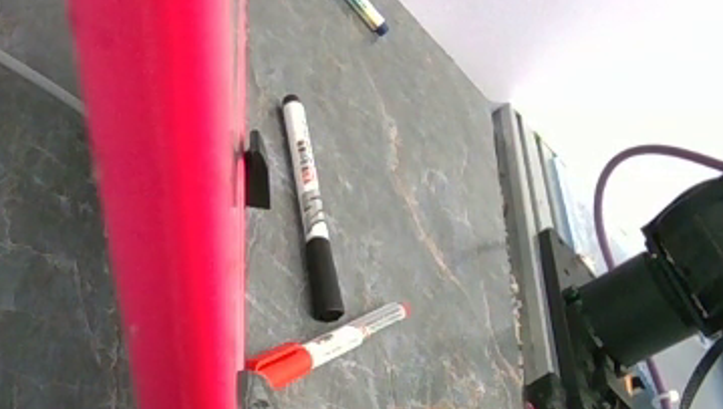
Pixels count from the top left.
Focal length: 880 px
**distance from camera to pixel (540, 224) (centimetres)? Number only.**
70.6

**Depth estimate for pixel (11, 184), please. (in centimetres) Number only.**
26.2

**Report the depth value at pixel (319, 186). (in centimetres) Number only.**
44.0

**What's the depth to pixel (685, 11) (centimetres)? Number only.**
81.4

**Where along the depth axis is pixel (458, 343), counting from the camera (centimetres)? Number only.**
46.3

**If I'm looking through this camera, how far away is pixel (89, 325) (centimetres)? Number only.**
25.6

